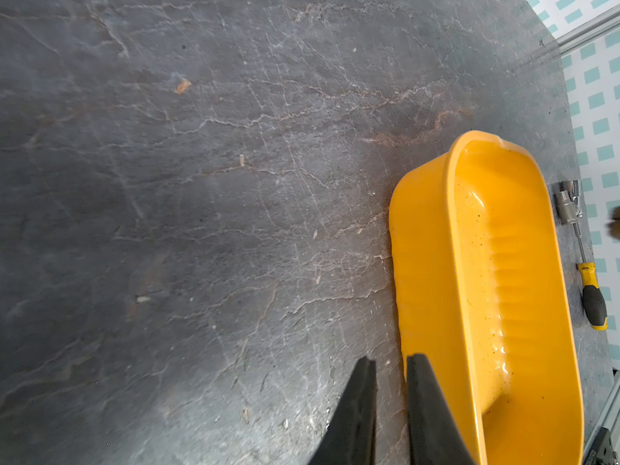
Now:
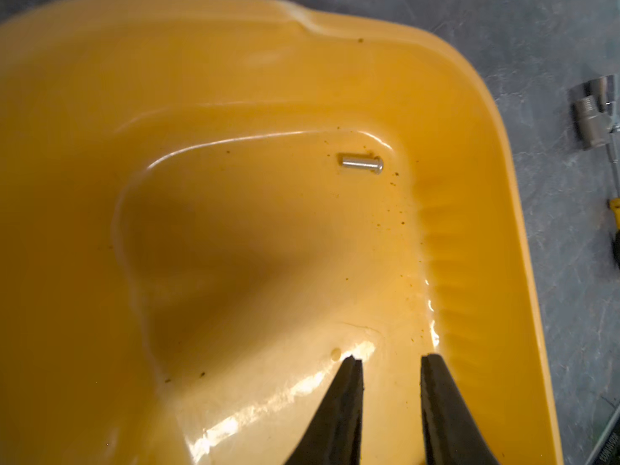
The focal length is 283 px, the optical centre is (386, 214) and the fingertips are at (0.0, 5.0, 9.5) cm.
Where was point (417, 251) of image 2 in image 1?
[488, 263]
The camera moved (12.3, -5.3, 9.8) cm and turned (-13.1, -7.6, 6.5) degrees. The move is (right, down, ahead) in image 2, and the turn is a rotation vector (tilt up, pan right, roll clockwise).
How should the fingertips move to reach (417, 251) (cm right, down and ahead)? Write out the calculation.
Same point in image 1: (488, 263)
Lens distortion: small
Corrected for the turn = (488, 263) rotated by (13.1, 7.6, -6.5) degrees = (533, 184)
Disparity in x = 533 - 417 = 116 px
Pixels from centre = 533 - 386 = 147 px
Depth = (focal length × move right - pixels from centre × move ahead) / disparity = (283 × 12.3 - 147 × 9.8) / 116 = (3480.9 - 1440.6) / 116 = 2040.3 / 116 = 17.6 cm
Right of the camera ≈ 1.9 cm
Down from the camera ≈ 2.1 cm
Offset = (right, down, depth) - fingertips = (1.9, 2.1, 17.6) - (0.0, 5.0, 9.5) = (1.9, -2.9, 8.1) cm
Between the fingers? no
